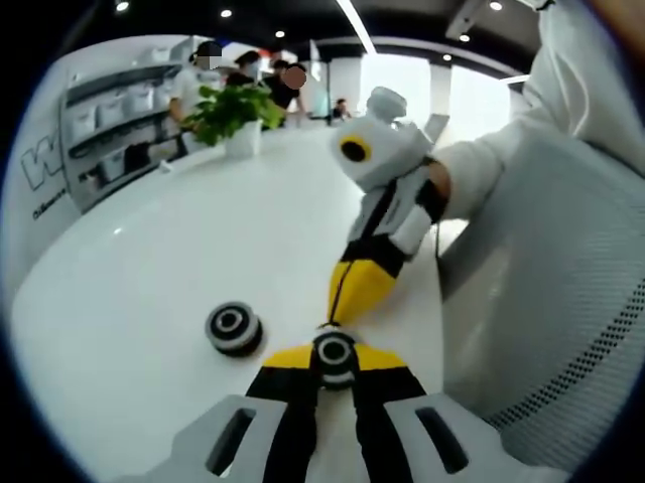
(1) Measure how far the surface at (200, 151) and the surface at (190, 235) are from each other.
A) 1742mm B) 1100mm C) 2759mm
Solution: B
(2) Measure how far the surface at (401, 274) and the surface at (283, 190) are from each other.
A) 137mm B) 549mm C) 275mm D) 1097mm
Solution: C
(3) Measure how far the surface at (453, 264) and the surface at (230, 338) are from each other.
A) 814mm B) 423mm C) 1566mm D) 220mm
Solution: D
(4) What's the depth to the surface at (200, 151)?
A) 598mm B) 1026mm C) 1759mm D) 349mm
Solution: B
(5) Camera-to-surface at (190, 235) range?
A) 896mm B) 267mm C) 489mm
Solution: B
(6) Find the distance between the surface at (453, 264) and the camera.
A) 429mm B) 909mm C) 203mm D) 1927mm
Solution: C
